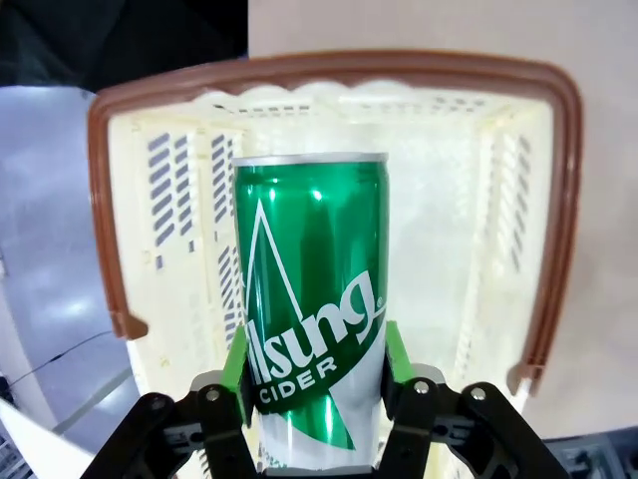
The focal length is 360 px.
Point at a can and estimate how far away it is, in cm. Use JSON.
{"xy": [311, 212], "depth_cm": 9.7}
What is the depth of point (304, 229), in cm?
9.8
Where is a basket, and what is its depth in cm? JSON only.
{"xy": [479, 132], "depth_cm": 29.6}
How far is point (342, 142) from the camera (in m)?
0.340
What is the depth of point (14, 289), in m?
2.013
